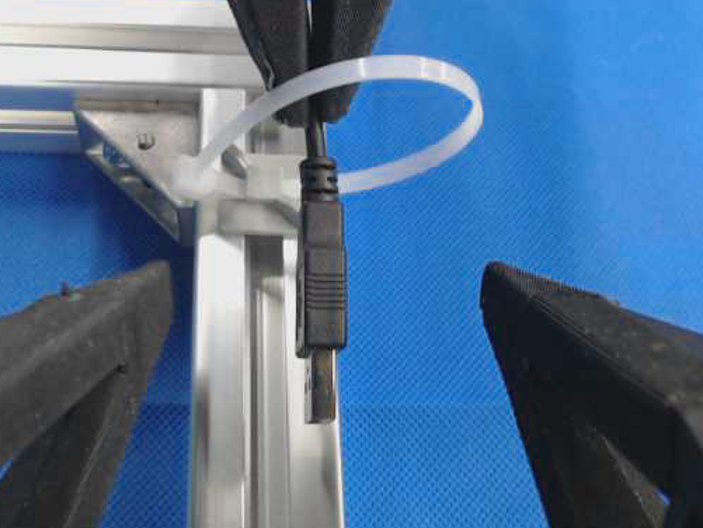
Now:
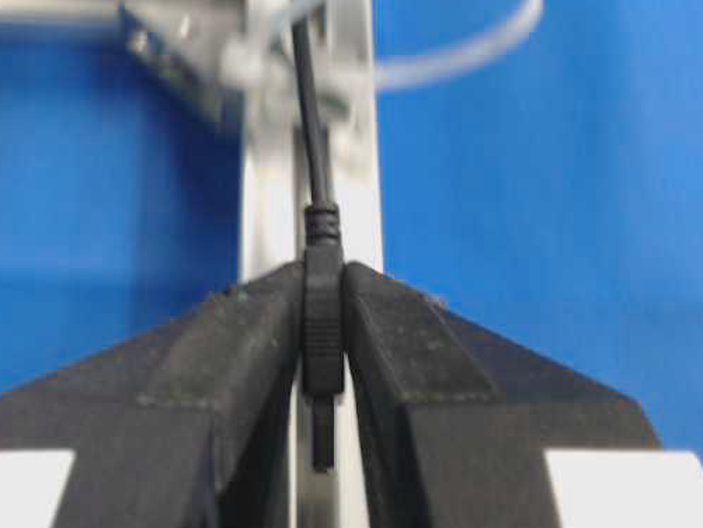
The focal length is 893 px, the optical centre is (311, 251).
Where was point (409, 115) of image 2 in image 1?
[363, 214]
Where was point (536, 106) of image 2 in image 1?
[488, 201]
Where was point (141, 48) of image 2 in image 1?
[99, 158]
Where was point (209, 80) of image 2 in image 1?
[165, 188]
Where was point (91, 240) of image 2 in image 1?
hidden
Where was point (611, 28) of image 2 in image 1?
[558, 123]
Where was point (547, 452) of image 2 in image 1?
out of view
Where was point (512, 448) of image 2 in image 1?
on the gripper
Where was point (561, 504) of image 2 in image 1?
out of view
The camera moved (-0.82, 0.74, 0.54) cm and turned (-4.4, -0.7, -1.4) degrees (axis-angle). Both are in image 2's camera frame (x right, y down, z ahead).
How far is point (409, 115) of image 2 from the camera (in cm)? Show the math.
Same point in image 1: (363, 214)
Lens distortion: small
Corrected for the turn = (363, 214) rotated by (4.4, 0.7, 1.4) degrees = (376, 146)
Disparity in x = 376 − 409 = -33 px
Pixels from centre = 376 − 311 = 65 px
Depth = (focal length × move right − pixels from centre × move ahead) / disparity = (893 × (-0.82) − 65 × 0.54) / (-33) = (-732.26 − 35.1) / (-33) = -767.36 / (-33) = 23.3 cm
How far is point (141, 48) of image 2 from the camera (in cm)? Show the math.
Same point in image 1: (99, 158)
Lens distortion: small
Corrected for the turn = (99, 158) rotated by (4.4, 0.7, 1.4) degrees = (111, 83)
Disparity in y = 83 − 48 = 35 px
Pixels from centre = 83 − 251 = -168 px
Depth = (focal length × move down − pixels from centre × move ahead) / disparity = (893 × 0.74 − (-168) × 0.54) / 35 = (660.82 − (-90.72)) / 35 = 751.54 / 35 = 21.5 cm
